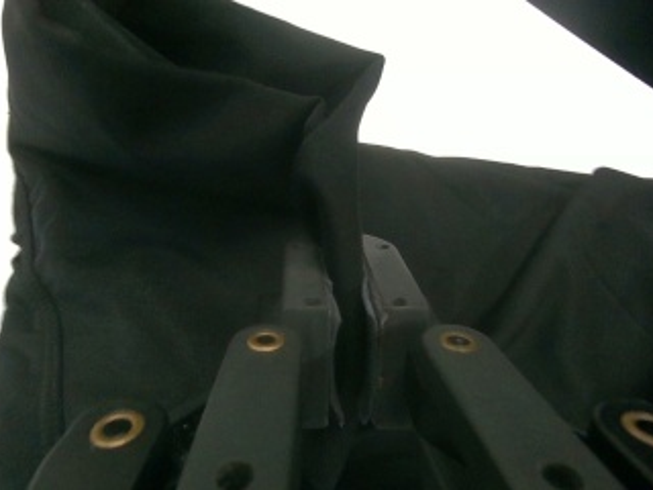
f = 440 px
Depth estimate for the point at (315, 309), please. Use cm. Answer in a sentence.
The point at (315, 309) sits 8.0 centimetres from the camera.
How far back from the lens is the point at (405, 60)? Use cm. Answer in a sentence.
The distance from the camera to the point at (405, 60) is 30.5 centimetres.
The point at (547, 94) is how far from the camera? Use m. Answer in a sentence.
The depth of the point at (547, 94) is 0.337 metres.
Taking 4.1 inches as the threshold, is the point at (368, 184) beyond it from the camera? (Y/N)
Y
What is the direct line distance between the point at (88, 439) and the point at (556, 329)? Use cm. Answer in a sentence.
The direct distance between the point at (88, 439) and the point at (556, 329) works out to 21.8 centimetres.
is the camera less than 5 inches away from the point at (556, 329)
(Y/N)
N
